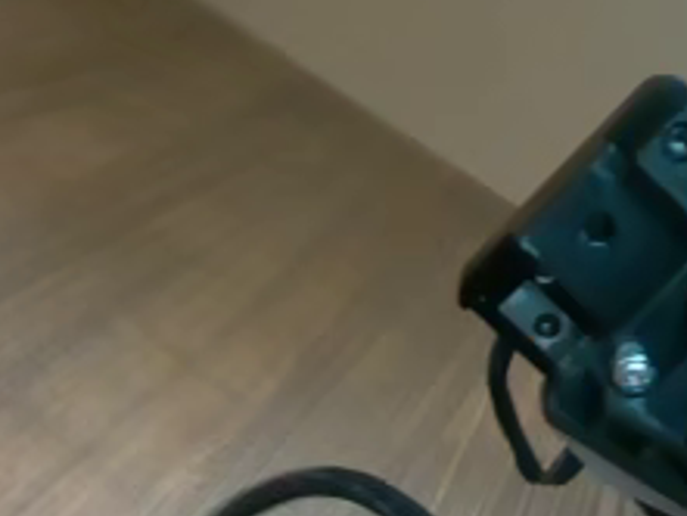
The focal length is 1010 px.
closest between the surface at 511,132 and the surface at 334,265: the surface at 334,265
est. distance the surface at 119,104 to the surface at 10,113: 0.095 m
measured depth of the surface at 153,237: 0.693 m
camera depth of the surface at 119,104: 0.810 m
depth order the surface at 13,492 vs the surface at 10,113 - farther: the surface at 10,113
